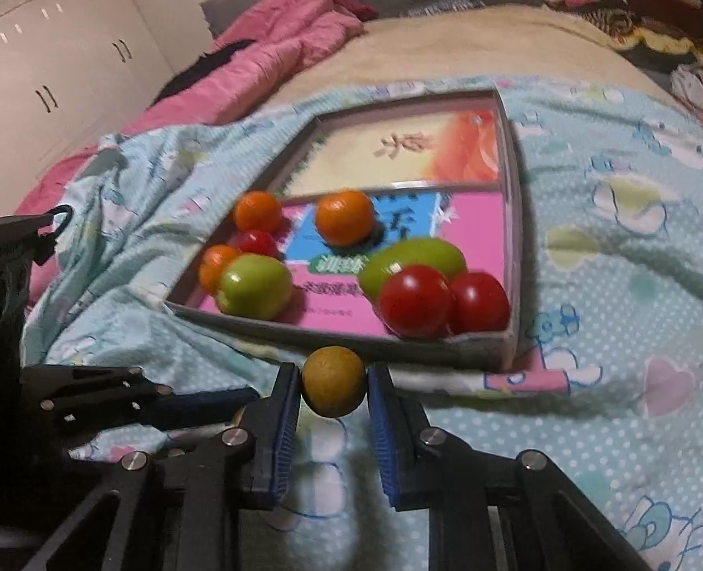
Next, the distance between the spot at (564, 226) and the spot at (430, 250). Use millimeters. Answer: Approx. 93 millimeters.
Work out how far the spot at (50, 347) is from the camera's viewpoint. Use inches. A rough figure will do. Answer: Approx. 11 inches.
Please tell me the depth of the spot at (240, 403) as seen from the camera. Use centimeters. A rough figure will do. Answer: Approx. 15 centimeters.
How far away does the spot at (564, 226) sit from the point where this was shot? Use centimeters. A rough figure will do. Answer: Approx. 17 centimeters.
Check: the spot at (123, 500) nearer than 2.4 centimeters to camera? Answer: No.
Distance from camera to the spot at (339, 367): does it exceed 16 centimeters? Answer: No.
